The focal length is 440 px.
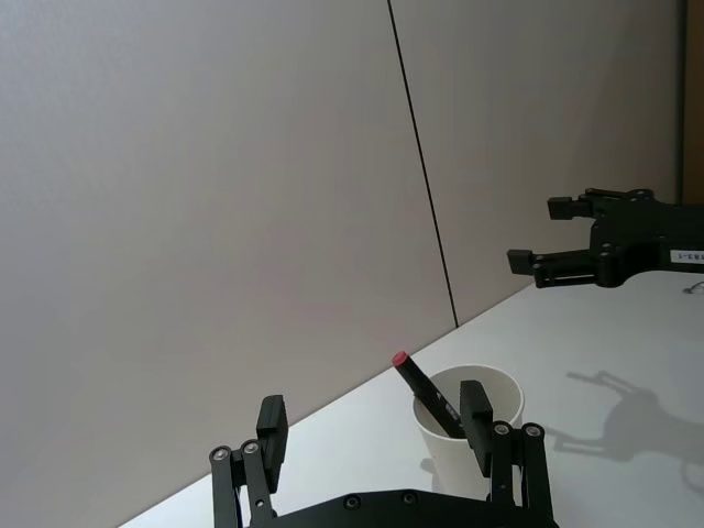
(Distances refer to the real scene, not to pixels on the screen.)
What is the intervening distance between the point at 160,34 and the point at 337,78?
18.6cm

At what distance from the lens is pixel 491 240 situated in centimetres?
65.4

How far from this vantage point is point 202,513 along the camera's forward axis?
1.476ft

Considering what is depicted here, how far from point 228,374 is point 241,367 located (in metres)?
0.02

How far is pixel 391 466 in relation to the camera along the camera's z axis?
1.454ft

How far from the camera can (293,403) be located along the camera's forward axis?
54.4 cm

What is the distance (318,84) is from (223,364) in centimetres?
33.4

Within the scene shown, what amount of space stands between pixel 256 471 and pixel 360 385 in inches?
17.61

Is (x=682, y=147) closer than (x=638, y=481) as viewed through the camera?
No

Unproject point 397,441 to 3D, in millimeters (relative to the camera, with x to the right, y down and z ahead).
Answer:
(48, 201, 472)

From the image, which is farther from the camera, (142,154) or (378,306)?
(378,306)

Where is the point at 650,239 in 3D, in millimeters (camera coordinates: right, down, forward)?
(173, -11, 251)

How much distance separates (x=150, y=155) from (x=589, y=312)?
58.5cm

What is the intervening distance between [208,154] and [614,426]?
1.601ft

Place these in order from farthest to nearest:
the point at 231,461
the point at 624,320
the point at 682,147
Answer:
the point at 682,147, the point at 624,320, the point at 231,461

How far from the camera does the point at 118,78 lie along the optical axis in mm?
393

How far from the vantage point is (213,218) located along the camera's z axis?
45.8cm

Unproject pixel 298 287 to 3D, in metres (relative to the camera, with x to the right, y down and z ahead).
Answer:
(-0.066, 0.036, 0.520)

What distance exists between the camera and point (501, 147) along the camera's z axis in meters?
0.63

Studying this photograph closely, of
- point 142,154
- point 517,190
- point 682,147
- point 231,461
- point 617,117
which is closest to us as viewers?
point 231,461

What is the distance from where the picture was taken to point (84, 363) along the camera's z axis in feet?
1.39

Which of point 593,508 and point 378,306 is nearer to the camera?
point 593,508

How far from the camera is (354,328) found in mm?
568
